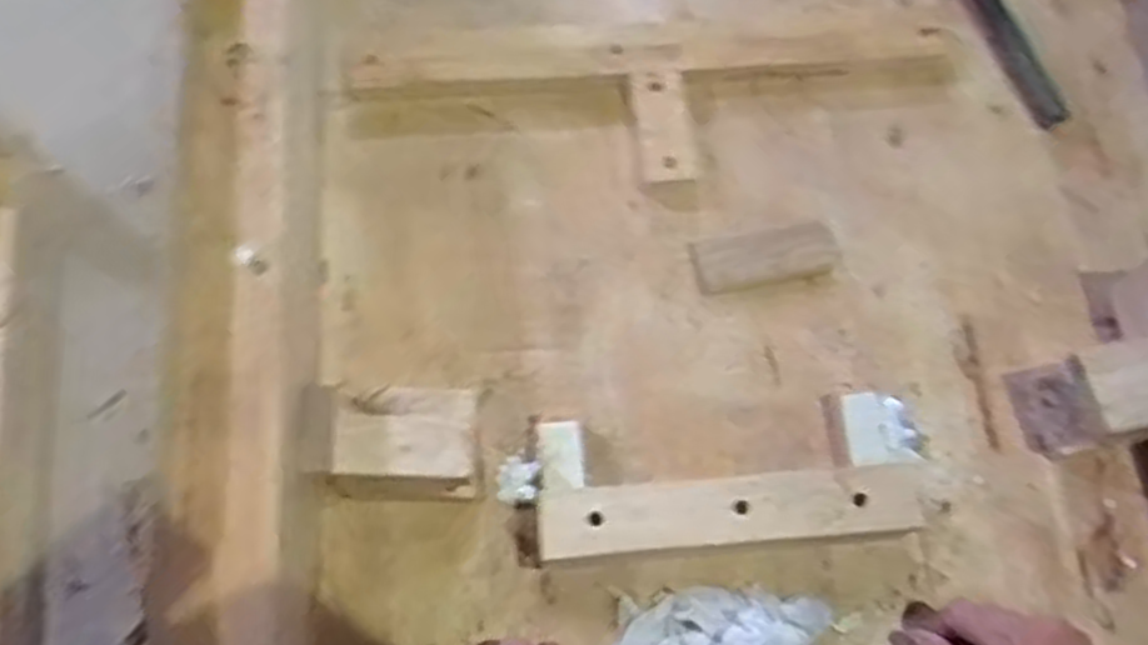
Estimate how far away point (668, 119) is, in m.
0.77
